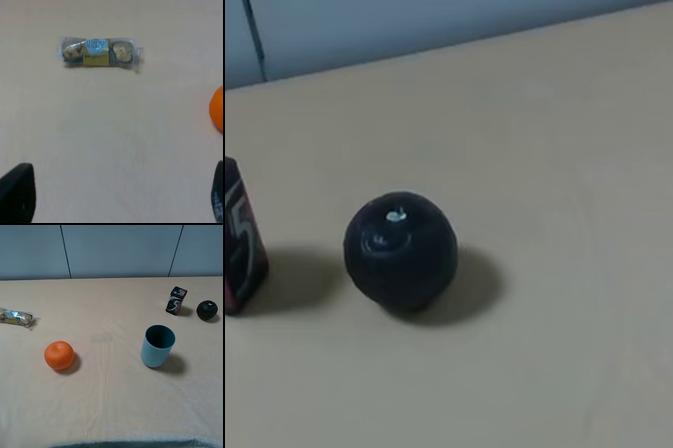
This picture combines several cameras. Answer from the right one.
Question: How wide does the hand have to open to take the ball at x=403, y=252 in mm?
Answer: 60

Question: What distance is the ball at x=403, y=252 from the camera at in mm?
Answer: 466

